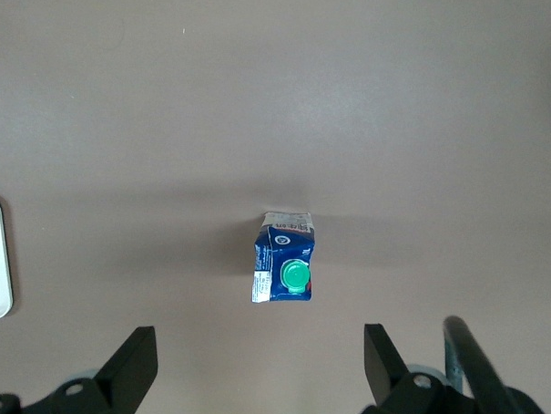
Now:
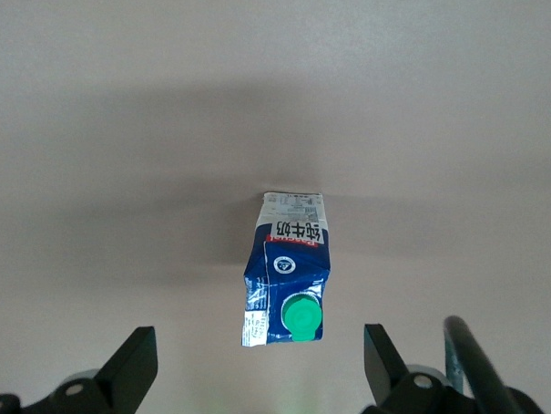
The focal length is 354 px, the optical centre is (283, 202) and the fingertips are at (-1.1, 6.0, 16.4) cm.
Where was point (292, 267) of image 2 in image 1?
[288, 241]
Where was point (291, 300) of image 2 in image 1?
[287, 262]
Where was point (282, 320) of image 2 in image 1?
[281, 278]
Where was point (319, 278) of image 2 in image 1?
[307, 248]
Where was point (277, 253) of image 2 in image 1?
[277, 233]
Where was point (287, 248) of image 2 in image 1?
[284, 232]
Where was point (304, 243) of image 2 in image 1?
[296, 231]
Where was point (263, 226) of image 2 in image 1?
[266, 225]
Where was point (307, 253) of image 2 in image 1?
[298, 235]
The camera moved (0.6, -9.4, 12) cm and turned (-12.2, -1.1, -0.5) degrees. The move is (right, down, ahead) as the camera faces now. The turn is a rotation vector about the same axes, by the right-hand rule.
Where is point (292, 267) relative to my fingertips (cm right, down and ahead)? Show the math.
Same point in image 1: (288, 241)
Lens distortion: small
Corrected for the turn = (288, 241) rotated by (12.2, 1.1, 0.5) degrees = (295, 165)
Shift in y = 165 − 267 = -102 px
Pixels from centre = 165 − 202 = -37 px
Depth = (focal length × move down − pixels from centre × move ahead) ÷ shift = (354 × (-9.4) − (-37) × 12) ÷ (-102) = (-3327.6 − (-444)) ÷ (-102) = -2883.6 ÷ (-102) = 28.3 cm
Right of the camera = (x − centre x) × depth ÷ focal length = (292 − 283) × 28.3 ÷ 354 = 0.7 cm
Down from the camera = (y − centre y) × depth ÷ focal length = (267 − 202) × 28.3 ÷ 354 = 5.2 cm
Offset = (right, down, depth) − fingertips = (0.7, 5.2, 28.3) − (-1.1, 6.0, 16.4) = (1.8, -0.8, 11.9) cm
Would closing now pinch that exact spot? no
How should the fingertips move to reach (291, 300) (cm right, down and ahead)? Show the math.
Same point in image 1: (287, 262)
Lens distortion: small
Corrected for the turn = (287, 262) rotated by (12.2, 1.1, 0.5) degrees = (294, 186)
Shift in y = 186 − 300 = -114 px
Pixels from centre = 186 − 202 = -16 px
Depth = (focal length × move down − pixels from centre × move ahead) ÷ shift = (354 × (-9.4) − (-16) × 12) ÷ (-114) = (-3327.6 − (-192)) ÷ (-114) = -3135.6 ÷ (-114) = 27.5 cm
Right of the camera = (x − centre x) × depth ÷ focal length = (291 − 283) × 27.5 ÷ 354 = 0.6 cm
Down from the camera = (y − centre y) × depth ÷ focal length = (300 − 202) × 27.5 ÷ 354 = 7.6 cm
Offset = (right, down, depth) − fingertips = (0.6, 7.6, 27.5) − (-1.1, 6.0, 16.4) = (1.7, 1.6, 11.1) cm
Would closing now pinch that exact spot? no
